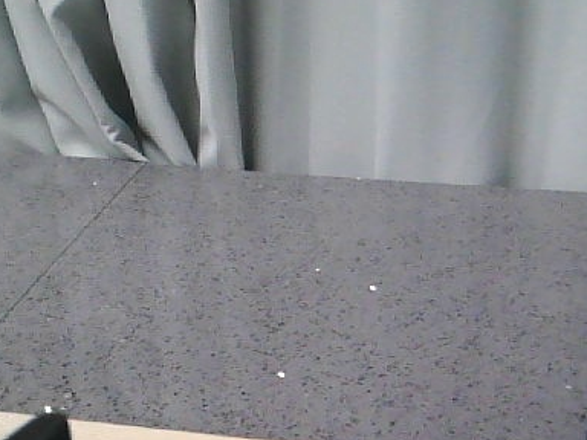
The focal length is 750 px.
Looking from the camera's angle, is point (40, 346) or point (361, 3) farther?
point (361, 3)

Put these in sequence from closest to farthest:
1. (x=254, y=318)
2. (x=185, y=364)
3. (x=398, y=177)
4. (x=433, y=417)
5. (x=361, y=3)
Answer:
(x=433, y=417) → (x=185, y=364) → (x=254, y=318) → (x=361, y=3) → (x=398, y=177)

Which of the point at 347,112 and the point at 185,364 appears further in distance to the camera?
the point at 347,112

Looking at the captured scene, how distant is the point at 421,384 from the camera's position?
395mm

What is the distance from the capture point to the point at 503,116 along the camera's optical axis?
0.592 meters

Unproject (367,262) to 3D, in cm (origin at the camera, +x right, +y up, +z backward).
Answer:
(5.1, -2.9, -50.7)

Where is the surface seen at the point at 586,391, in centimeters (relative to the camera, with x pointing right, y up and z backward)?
(15.5, -9.1, -38.5)

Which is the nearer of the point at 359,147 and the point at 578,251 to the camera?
the point at 578,251

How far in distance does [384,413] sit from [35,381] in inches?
7.36

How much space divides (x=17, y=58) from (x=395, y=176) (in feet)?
1.092

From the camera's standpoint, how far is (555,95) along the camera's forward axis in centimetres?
57.6

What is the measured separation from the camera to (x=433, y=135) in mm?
600

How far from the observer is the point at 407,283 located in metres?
0.482

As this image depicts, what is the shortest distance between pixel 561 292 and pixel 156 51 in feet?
1.161

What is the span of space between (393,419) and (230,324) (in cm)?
12.3

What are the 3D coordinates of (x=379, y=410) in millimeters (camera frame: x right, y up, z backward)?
(44, -98, -377)

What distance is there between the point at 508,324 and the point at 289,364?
135 mm

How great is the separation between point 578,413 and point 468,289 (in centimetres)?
12.2

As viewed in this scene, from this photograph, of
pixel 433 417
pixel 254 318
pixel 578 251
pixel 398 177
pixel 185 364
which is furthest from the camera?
pixel 398 177

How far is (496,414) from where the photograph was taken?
0.371 m

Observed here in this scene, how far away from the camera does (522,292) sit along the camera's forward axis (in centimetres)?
46.9

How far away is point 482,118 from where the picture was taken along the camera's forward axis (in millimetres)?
588

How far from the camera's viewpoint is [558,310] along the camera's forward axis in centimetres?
45.1
